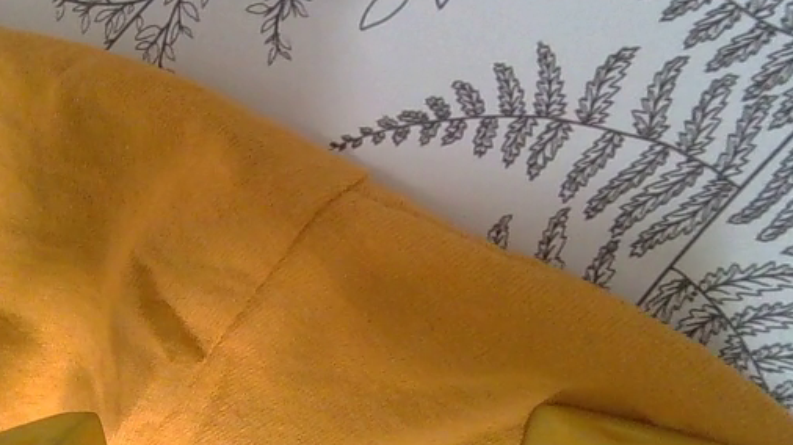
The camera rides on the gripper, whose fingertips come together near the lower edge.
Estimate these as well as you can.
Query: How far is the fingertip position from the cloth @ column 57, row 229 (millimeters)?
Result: 61
